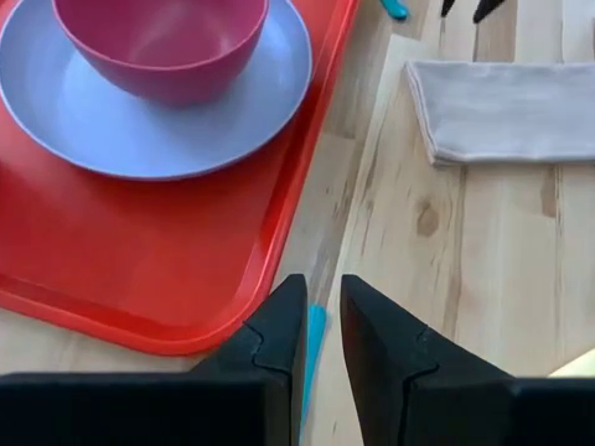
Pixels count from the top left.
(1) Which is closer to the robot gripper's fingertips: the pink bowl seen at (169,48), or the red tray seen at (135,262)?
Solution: the red tray
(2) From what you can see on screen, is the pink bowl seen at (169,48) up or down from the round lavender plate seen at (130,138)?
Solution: up
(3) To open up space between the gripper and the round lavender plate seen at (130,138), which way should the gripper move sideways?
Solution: right
